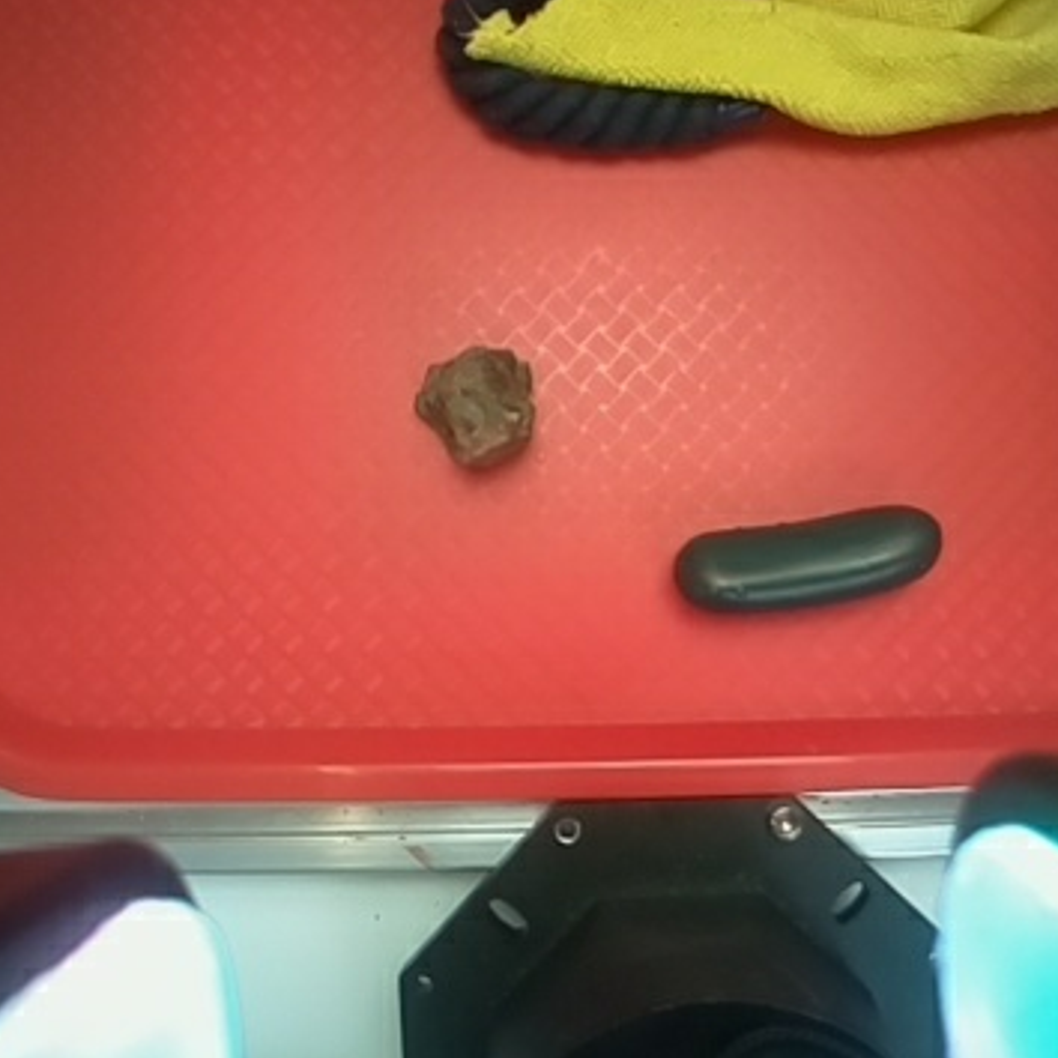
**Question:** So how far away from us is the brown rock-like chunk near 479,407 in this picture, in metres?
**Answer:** About 0.265 m.

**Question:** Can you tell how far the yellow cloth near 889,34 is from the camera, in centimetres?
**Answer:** That's 27.8 cm.

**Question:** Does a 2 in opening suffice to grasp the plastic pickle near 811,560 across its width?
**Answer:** yes

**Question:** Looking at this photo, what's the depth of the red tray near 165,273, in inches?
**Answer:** 11.4 in, roughly.

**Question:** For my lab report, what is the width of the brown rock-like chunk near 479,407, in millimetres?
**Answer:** Just about 31 mm.

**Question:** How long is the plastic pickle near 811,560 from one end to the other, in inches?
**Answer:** Roughly 2.9 in.

